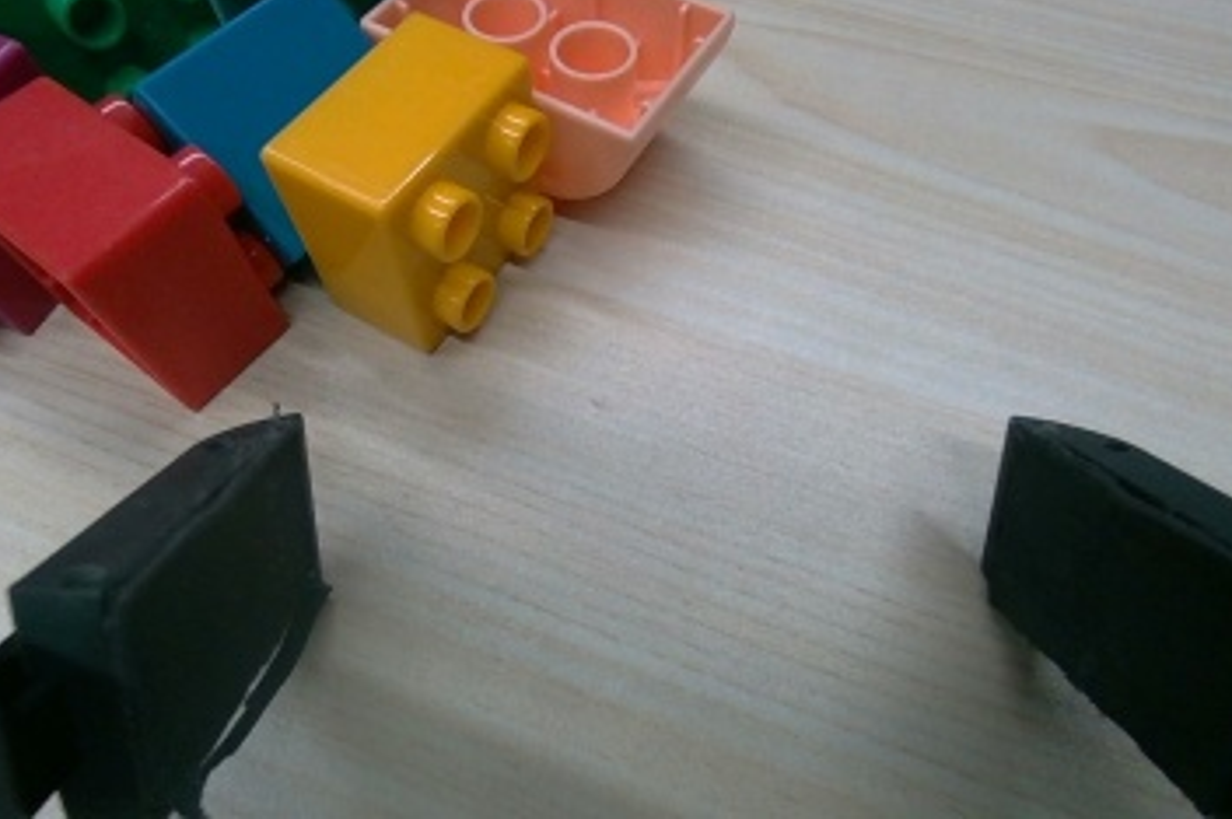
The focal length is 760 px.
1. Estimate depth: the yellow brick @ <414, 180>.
approx. 89 millimetres
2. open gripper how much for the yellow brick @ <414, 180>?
approx. 40 millimetres
